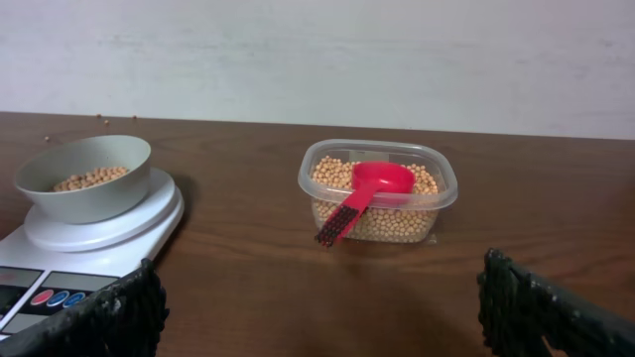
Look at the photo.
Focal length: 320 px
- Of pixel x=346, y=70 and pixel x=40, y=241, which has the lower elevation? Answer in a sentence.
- Pixel x=40, y=241 is lower.
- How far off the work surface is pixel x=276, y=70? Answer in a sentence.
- It's 10.2 centimeters up.
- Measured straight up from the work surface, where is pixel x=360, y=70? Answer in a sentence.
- It's 10.6 centimeters up.
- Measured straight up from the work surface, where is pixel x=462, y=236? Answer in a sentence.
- It's 0.0 centimeters up.
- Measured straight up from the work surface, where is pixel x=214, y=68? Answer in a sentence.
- It's 10.4 centimeters up.
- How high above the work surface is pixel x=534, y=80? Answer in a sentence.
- It's 9.8 centimeters up.
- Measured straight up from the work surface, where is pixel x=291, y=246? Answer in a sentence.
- It's 0.0 centimeters up.
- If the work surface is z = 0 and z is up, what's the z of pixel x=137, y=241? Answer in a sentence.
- It's 2.3 centimeters up.
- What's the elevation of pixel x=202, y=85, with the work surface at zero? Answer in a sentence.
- It's 7.2 centimeters up.
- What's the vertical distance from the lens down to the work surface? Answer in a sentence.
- The camera is at 24.3 centimeters.
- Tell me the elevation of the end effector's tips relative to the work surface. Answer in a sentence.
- I'd estimate 16.3 centimeters.
